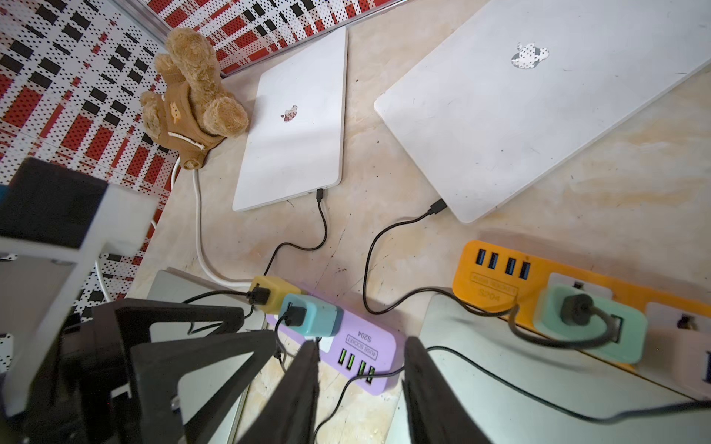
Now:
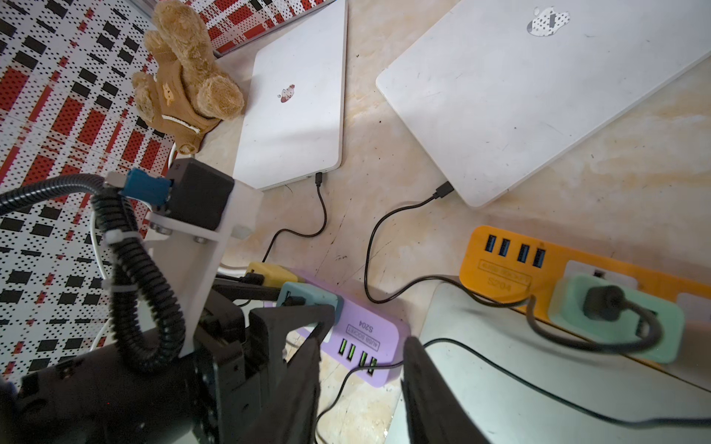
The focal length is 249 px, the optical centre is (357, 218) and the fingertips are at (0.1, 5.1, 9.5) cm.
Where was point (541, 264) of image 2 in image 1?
[527, 276]
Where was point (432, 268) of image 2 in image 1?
[427, 280]
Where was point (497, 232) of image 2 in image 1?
[486, 247]
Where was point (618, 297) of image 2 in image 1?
[587, 304]
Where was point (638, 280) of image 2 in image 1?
[613, 291]
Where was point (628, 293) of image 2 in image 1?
[598, 300]
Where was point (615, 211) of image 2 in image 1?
[593, 228]
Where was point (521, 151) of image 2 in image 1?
[508, 172]
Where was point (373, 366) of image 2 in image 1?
[372, 375]
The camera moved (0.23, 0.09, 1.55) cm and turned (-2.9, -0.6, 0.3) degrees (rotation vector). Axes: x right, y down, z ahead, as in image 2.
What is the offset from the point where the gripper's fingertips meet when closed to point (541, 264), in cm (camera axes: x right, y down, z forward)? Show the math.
Match in image 1: (527, 276)
Lens distortion: small
Corrected for the turn = (527, 276) rotated by (2.9, 0.6, -0.3) degrees = (529, 262)
Shift in x = 529 - 541 = -12 px
Pixels from centre = 529 - 357 = 172 px
Depth = (focal length * move right - pixels from centre * move ahead) / shift = (249 * 0.23 - 172 * 1.55) / (-12) = (57.27 - 266.6) / (-12) = -209.33 / (-12) = 17.4 cm
Right of the camera ≈ 12.9 cm
Down from the camera ≈ 3.0 cm
From the fingertips = (right, down, depth) - fingertips = (12.9, 3.0, 17.4) - (0.1, 5.1, 9.5) = (12.8, -2.1, 7.9) cm
Would the fingertips close on that exact spot? no
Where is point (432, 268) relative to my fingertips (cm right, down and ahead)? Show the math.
Match in image 1: (427, 280)
Lens distortion: small
Corrected for the turn = (427, 280) rotated by (2.9, 0.6, -0.3) degrees = (429, 267)
Shift in x = 429 - 432 = -3 px, too small to triangulate
Estimated depth ≈ 23.7 cm
Right of the camera ≈ 7.2 cm
Down from the camera ≈ 4.4 cm
From the fingertips = (right, down, depth) - fingertips = (7.2, 4.4, 23.7) - (0.1, 5.1, 9.5) = (7.1, -0.7, 14.2) cm
Would the fingertips close on that exact spot? no
